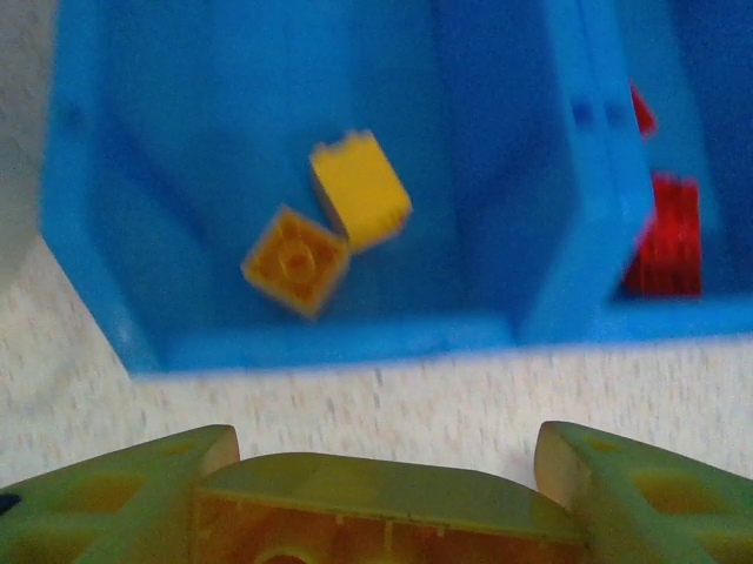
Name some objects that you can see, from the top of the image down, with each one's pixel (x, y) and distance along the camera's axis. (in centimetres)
- red toy brick: [646, 120], 23.4 cm
- blue plastic bin: [524, 138], 15.2 cm
- red toy brick: [667, 262], 22.4 cm

